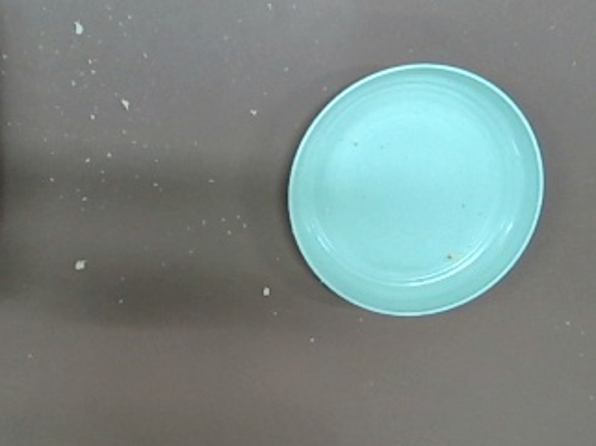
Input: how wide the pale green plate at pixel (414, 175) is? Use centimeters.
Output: Looks like 19.8 cm.
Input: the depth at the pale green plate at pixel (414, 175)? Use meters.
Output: Its depth is about 0.570 m.
